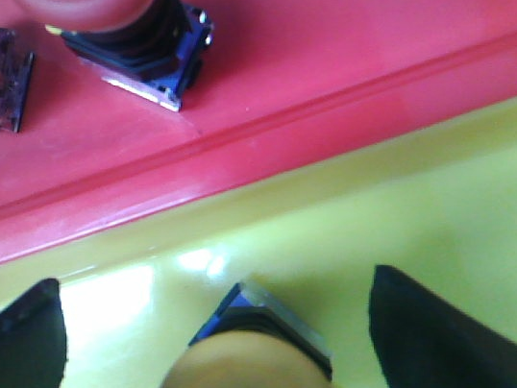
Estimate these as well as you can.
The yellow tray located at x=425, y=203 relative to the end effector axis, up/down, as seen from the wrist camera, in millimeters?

Up 5 mm.

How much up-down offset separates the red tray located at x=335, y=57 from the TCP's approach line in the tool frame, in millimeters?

Up 52 mm.

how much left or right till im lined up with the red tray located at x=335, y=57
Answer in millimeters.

Right 41 mm.

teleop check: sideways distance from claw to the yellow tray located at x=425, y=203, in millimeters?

Right 71 mm.

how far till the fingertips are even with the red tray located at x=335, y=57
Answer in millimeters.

80 mm.

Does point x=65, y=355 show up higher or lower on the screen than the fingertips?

Lower.

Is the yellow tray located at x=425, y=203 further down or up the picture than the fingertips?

Up.

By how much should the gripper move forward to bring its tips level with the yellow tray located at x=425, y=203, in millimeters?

55 mm.

